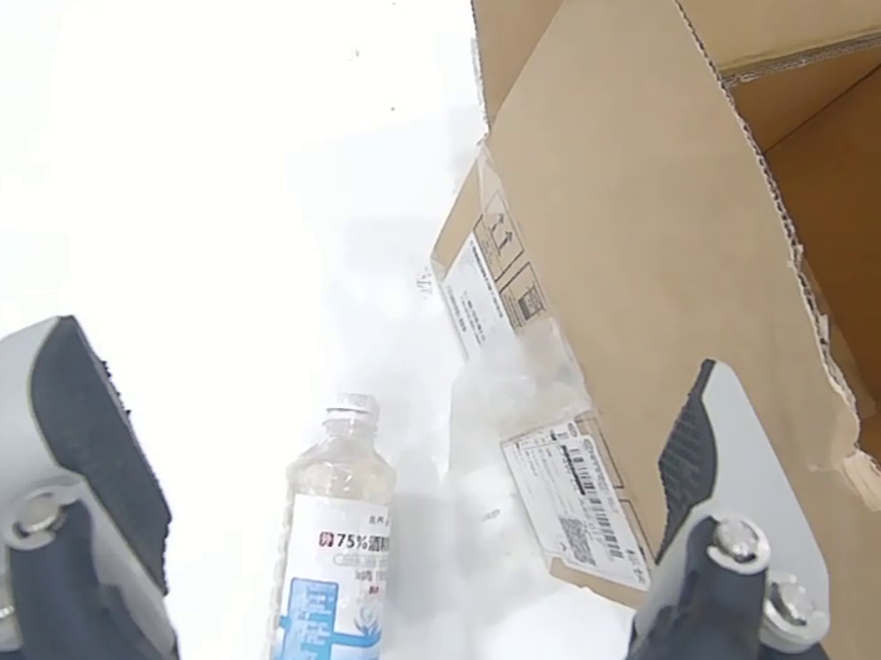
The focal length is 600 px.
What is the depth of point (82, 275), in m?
0.394
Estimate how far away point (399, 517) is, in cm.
38.5
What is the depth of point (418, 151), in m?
0.452
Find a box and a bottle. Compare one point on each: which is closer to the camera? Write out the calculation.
Box: at (740, 151), depth ≈ 15.7 cm
Bottle: at (325, 635), depth ≈ 30.5 cm
Compare the depths: 15.7 < 30.5
Answer: box
